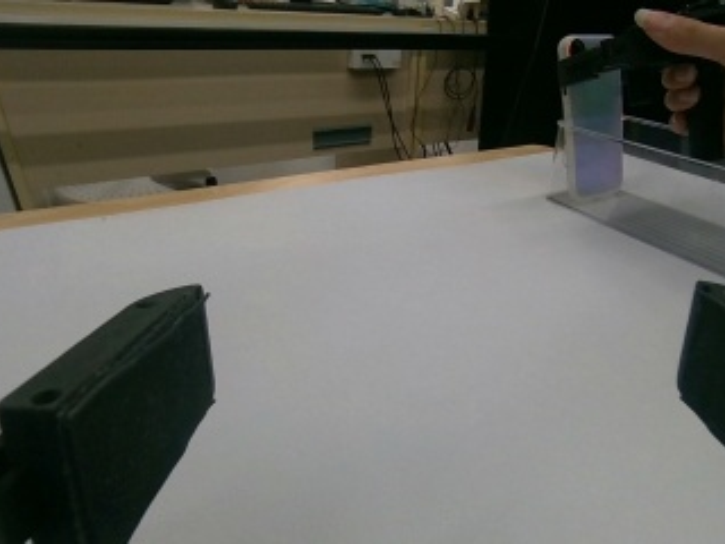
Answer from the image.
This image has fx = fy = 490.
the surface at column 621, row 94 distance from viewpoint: 44.7 centimeters.
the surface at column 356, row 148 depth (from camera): 168.1 centimeters.
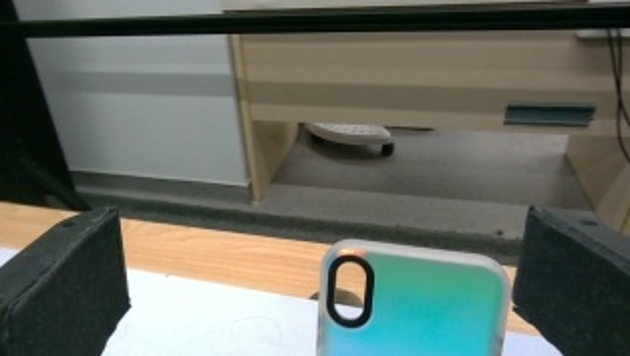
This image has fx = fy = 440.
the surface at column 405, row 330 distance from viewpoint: 18.1 centimeters.
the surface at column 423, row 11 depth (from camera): 91.3 centimeters.
